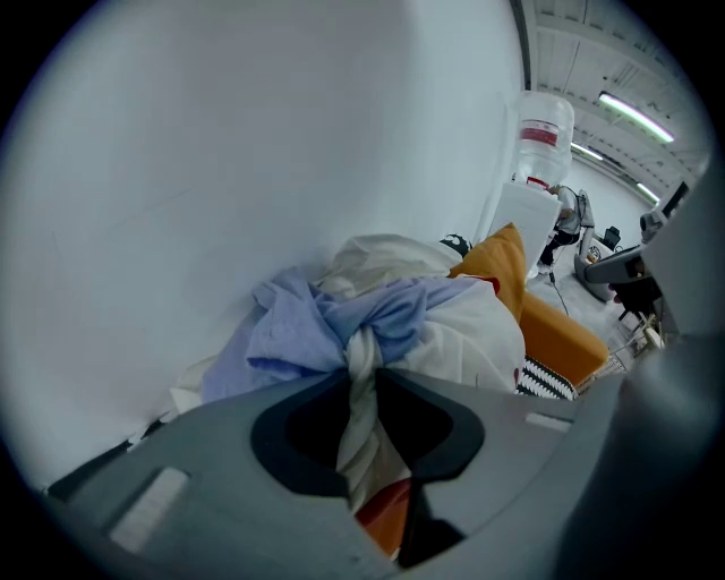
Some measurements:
Q1. How much distance separates the camera from the point at (253, 312) (centimeters)? Tell me briefly.
A1. Estimated at 13.4 cm.

Q2. Please determine how far apart the point at (259, 247) and the point at (233, 280) are. Report lengths in centimeters. Tell me briefly.
A2. Best guess: 3.0 cm.

Q3. Estimate depth: the point at (259, 247). Report lengths in centimeters. Tell me briefly.
A3. Close to 11.0 cm.

Q4. Where along the depth axis is the point at (402, 195), counting from the camera (centimeters)? Tell me briefly.
A4. The depth is 19.9 cm.

